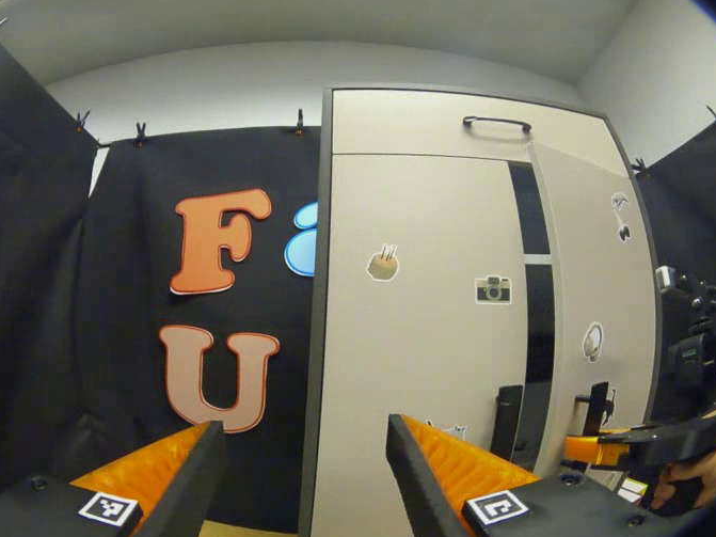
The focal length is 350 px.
Q1. How far off is the shoe cabinet at [411, 123] from whoever took this picture in m? No need to be exact.
A1. 0.47

Q2. If you measured straight from the shoe cabinet at [411, 123] to the surface at [382, 171] with a ruler, what would you get in m? No need to be exact.
A2. 0.11

Q3. Camera distance of the surface at [263, 320] in m? No need to be exact.
A3. 0.81

Q4. How far into the scene is the surface at [129, 121], counting from the camera in m? No need to be exact.
A4. 1.48

Q5. Let me check the distance from the surface at [263, 320] to the surface at [323, 42]. I need it in m. No need to be exact.
A5. 1.95

Q6. What's the depth to the surface at [385, 53] in m? No need to be exact.
A6. 1.67

Q7. Camera-to-surface at [323, 42] range in m? No need to be exact.
A7. 1.68

